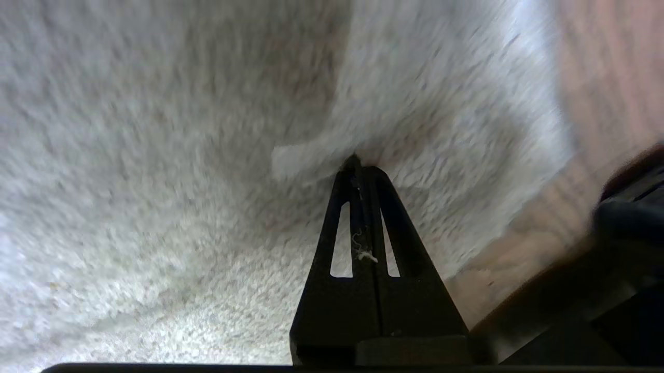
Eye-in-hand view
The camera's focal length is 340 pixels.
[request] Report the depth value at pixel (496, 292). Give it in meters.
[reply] about 0.263 meters
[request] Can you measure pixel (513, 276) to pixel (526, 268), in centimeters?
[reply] about 1.1 centimeters
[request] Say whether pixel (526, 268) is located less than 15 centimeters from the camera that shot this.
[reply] no
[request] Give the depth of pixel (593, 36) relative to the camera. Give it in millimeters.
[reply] about 139 millimeters
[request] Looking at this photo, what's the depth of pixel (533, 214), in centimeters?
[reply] about 20.8 centimeters
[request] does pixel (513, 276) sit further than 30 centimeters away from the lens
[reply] no
